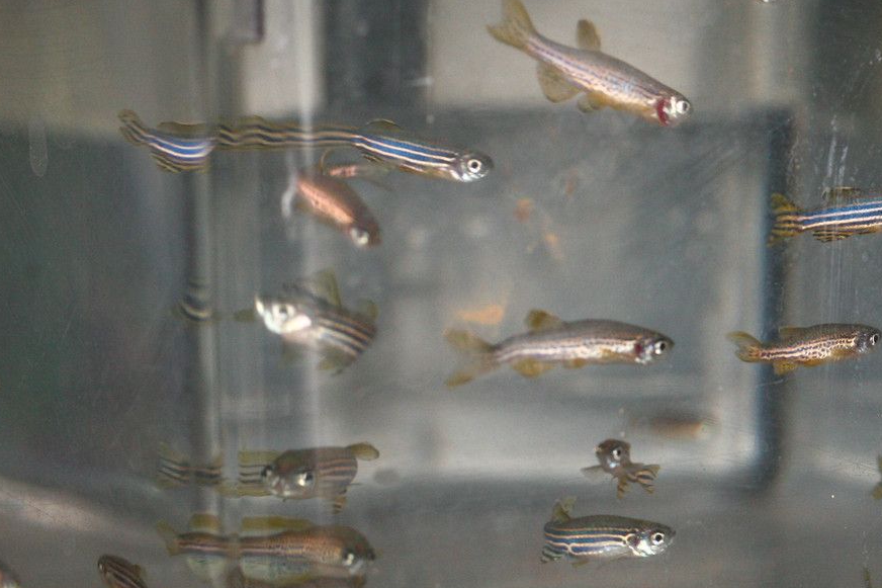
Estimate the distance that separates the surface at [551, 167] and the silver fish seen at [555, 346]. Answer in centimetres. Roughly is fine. 3 cm
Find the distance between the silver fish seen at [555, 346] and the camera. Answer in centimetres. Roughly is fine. 44 cm
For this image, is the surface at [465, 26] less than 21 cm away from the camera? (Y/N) N
